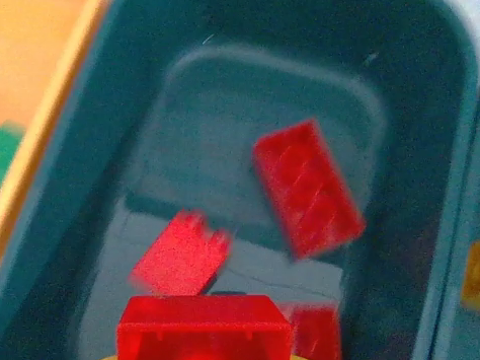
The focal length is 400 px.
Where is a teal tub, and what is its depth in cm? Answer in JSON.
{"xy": [198, 69], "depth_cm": 24.1}
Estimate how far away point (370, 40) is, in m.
0.20
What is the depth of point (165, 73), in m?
0.24
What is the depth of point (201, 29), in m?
0.23
